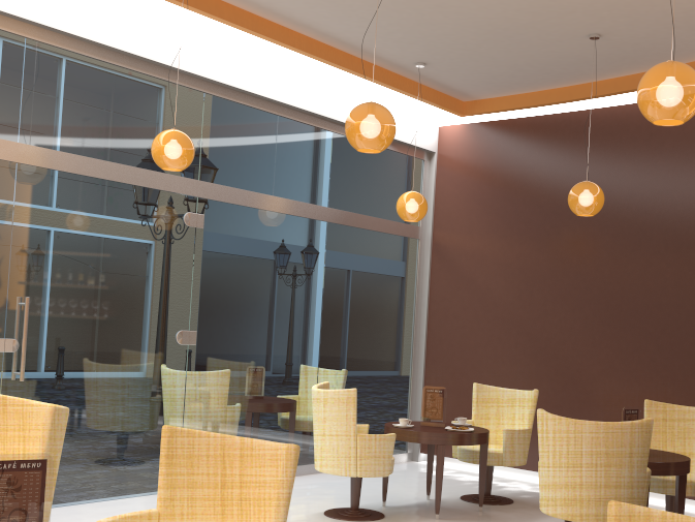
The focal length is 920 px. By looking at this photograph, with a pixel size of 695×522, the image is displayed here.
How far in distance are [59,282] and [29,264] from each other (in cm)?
27

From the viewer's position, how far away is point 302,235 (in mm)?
8892

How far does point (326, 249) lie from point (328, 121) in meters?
1.27

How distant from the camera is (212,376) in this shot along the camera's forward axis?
317 inches

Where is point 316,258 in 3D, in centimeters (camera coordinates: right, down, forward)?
(-30, -2, 905)

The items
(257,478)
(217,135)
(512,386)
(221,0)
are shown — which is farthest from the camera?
(512,386)

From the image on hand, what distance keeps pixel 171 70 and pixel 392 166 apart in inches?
118

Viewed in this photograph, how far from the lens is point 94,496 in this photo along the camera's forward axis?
715 cm

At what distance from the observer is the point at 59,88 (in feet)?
22.9

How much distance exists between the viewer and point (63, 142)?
699 centimetres

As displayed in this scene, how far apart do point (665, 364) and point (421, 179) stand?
11.4 feet

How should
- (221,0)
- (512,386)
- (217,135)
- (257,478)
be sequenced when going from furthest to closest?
(512,386) > (217,135) > (221,0) > (257,478)

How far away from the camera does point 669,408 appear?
734cm

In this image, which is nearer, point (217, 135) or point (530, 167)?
point (217, 135)

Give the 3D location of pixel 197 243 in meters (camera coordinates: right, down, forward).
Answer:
(-1.27, -0.15, 7.93)

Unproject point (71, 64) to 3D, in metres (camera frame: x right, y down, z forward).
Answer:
(-2.05, -1.46, 7.04)

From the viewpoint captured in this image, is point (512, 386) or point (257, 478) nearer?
point (257, 478)

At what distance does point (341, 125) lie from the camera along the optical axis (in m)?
9.32

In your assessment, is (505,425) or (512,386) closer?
(505,425)

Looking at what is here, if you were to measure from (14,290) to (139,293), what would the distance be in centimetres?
106

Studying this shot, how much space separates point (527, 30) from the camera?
24.9 feet

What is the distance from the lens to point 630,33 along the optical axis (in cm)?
747

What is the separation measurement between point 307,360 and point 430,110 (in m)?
3.11
